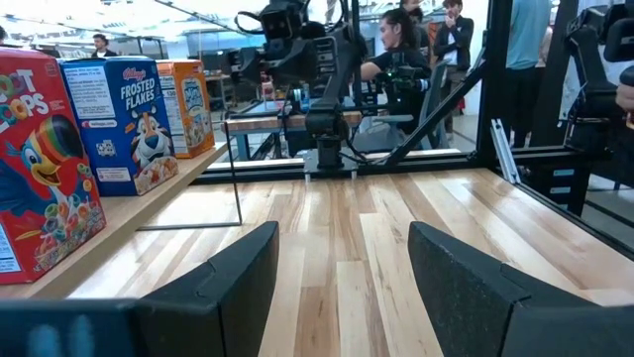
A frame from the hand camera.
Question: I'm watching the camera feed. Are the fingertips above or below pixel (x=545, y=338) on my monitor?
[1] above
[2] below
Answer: 1

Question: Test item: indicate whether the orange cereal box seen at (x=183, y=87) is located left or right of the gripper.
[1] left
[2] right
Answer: 1

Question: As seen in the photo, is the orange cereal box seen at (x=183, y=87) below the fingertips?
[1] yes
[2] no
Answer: 2

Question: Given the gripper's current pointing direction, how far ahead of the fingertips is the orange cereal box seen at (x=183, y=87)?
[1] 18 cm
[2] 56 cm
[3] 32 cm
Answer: 3

